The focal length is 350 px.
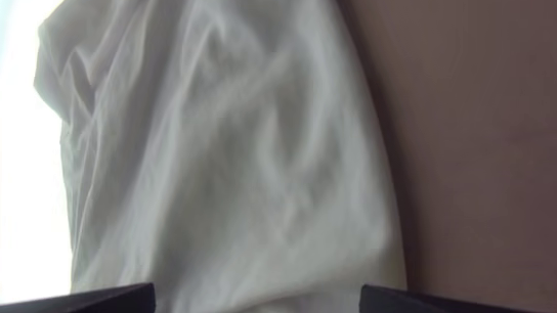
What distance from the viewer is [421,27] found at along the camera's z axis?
0.157 metres

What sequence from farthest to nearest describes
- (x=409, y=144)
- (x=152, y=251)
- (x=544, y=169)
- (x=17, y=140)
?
(x=17, y=140), (x=152, y=251), (x=409, y=144), (x=544, y=169)

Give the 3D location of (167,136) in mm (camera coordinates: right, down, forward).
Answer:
(-91, -18, 282)

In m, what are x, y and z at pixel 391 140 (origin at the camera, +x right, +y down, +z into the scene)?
(0.054, -0.009, 0.164)

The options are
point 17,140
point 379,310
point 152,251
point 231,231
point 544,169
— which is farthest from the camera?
point 17,140

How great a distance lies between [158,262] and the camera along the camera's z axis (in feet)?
0.919

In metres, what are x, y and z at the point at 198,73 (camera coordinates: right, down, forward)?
(-0.061, -0.065, 0.263)

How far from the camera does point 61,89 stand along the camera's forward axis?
0.421 meters

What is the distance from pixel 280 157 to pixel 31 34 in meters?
0.666

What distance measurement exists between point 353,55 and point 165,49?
192mm

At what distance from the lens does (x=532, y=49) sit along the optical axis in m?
0.121

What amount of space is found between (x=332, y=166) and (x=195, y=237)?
12.5 cm

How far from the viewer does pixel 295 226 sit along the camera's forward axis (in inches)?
7.64

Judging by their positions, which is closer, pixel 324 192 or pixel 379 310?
pixel 379 310

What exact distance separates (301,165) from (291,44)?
75mm

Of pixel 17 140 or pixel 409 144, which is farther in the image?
pixel 17 140

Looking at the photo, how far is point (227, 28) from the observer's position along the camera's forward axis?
24.1cm

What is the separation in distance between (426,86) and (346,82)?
4.3 centimetres

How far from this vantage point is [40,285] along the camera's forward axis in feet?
1.661

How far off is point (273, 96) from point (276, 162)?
0.041m

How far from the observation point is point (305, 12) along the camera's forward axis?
0.657 feet

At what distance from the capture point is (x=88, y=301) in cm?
6.6

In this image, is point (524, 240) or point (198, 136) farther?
point (198, 136)
